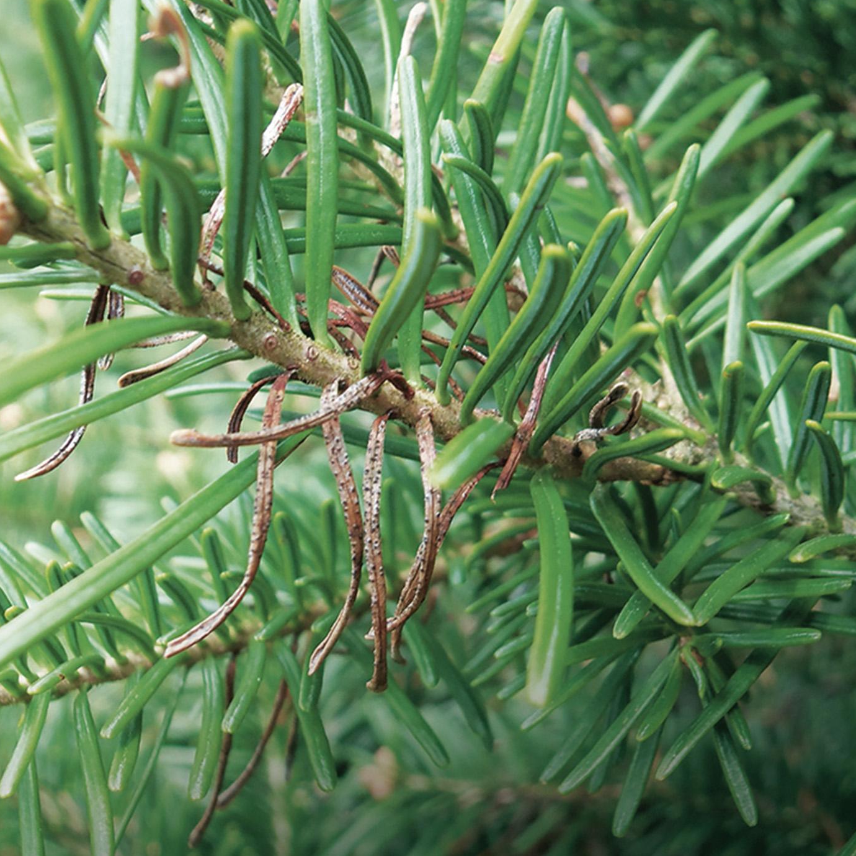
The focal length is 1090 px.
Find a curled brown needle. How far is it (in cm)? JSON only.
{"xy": [254, 531], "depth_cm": 6.1}
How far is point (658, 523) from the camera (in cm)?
8.0
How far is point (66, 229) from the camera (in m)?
0.05
